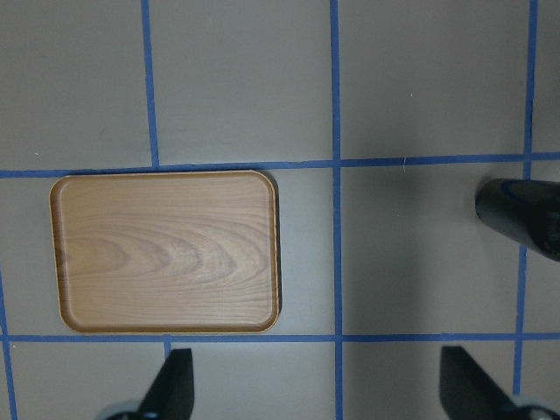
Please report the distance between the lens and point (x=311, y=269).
~549 mm
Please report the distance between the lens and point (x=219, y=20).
~517 mm
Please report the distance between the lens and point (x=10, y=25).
~533 mm
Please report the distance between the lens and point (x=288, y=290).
~554 mm
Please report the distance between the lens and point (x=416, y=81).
~512 mm
